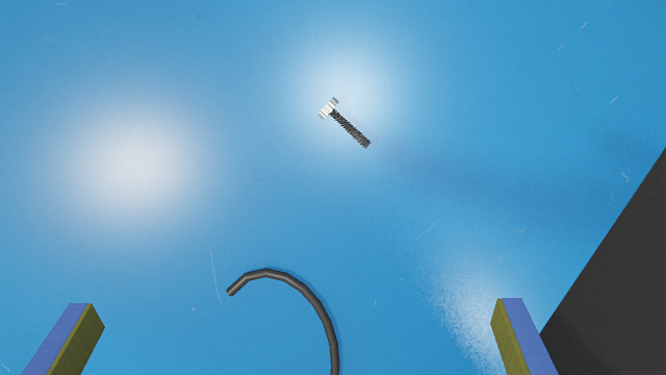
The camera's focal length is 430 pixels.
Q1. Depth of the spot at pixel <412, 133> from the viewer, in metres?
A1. 0.263 m

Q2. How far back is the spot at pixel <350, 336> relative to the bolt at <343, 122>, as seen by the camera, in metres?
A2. 0.041 m

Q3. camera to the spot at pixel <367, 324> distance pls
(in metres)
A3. 0.292 m

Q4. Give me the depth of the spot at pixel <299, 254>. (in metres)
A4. 0.283 m

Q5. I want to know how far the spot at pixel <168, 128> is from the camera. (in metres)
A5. 0.266 m

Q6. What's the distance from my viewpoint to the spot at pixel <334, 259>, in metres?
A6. 0.283 m

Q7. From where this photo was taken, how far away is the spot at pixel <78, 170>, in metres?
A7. 0.274 m

